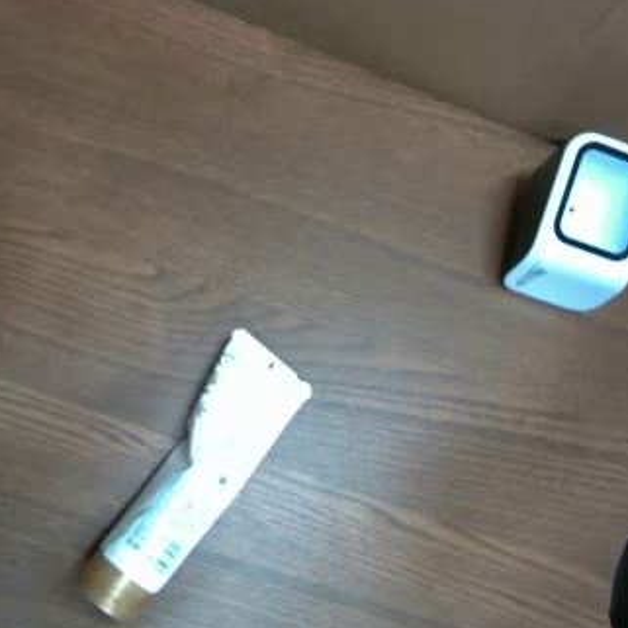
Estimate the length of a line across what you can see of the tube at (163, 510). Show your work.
Physical size: about 20.8 cm
Endpoints: (95, 603), (276, 357)
Size in pixels = sqrt((276 - 95)^2 + (603 - 357)^2) = 305 px
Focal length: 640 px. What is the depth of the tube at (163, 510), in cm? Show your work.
Distance from the camera = focal length * physical size / size in pixels = 640 * 20.8 / 305 = 43.6 cm
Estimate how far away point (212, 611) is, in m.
0.450
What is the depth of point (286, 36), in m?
0.577
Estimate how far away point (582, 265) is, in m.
0.506
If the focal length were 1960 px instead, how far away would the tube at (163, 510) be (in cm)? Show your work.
Distance from the camera = focal length * physical size / size in pixels = 1960 * 20.8 / 305 = 133.7 cm
